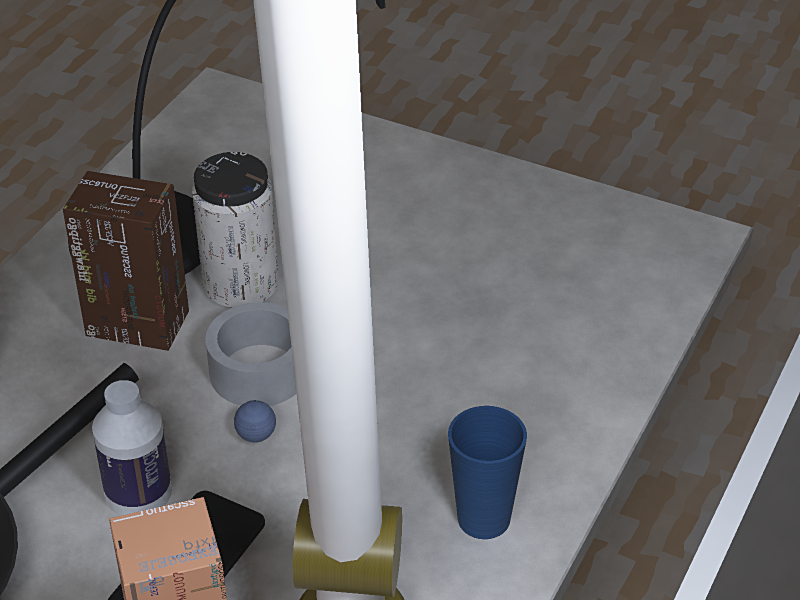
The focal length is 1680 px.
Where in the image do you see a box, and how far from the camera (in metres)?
(127, 259), 1.616 metres

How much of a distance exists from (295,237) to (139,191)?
23.91 inches

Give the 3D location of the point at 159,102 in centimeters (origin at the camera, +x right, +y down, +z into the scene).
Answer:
(-49.7, -40.8, 347.5)

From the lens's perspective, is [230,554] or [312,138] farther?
[230,554]

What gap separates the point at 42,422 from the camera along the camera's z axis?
5.304 feet

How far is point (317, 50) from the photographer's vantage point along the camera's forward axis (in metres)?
0.92

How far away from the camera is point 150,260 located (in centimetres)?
160.9

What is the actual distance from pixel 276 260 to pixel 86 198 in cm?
22.2

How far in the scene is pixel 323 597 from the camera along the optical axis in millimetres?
1362

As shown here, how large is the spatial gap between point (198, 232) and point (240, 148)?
0.27m

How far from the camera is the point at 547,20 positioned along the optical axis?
3.69 metres

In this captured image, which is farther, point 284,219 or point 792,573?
point 792,573

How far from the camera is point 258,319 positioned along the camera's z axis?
5.481ft

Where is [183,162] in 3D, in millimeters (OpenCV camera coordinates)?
(-247, -157, 1918)

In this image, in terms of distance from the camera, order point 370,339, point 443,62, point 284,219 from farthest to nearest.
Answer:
point 443,62 > point 370,339 > point 284,219

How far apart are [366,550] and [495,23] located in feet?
8.27

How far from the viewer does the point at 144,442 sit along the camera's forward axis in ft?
4.83

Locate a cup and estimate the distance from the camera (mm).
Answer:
[486, 480], 1441 mm

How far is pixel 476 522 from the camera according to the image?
1489 millimetres
